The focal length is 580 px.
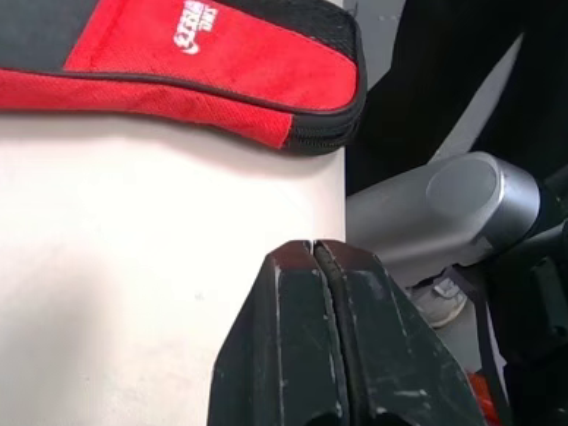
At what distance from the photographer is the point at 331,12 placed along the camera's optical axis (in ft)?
0.899

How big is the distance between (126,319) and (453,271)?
1.035ft

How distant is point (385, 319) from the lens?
0.069 meters

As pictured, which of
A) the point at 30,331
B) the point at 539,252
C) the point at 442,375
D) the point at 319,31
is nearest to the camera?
the point at 442,375

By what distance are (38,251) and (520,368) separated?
291 millimetres

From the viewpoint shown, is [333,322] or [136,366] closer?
[333,322]

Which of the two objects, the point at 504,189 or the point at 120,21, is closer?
the point at 120,21

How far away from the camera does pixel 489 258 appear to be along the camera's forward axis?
42.6cm

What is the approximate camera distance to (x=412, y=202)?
1.506 feet

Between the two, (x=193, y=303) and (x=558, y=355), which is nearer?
(x=193, y=303)

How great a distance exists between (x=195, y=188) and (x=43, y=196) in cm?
5.7

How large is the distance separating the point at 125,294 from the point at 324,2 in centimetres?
17.1

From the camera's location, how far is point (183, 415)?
0.180 metres

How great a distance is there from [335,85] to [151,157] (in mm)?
81

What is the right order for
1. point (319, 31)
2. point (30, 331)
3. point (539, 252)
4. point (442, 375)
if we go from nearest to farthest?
point (442, 375)
point (30, 331)
point (319, 31)
point (539, 252)

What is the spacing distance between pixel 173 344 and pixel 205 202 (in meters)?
0.059

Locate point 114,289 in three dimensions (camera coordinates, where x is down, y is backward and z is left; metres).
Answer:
(0.026, -0.197, 0.058)

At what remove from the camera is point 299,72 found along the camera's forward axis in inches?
9.44

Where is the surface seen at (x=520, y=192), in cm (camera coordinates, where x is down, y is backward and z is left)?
(-1.4, -40.7, -16.4)

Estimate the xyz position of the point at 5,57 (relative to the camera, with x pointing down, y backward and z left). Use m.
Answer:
(-0.055, -0.201, 0.100)

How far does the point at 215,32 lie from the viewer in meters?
0.242

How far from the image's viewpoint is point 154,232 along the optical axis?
213 mm

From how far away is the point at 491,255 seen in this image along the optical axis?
425 mm
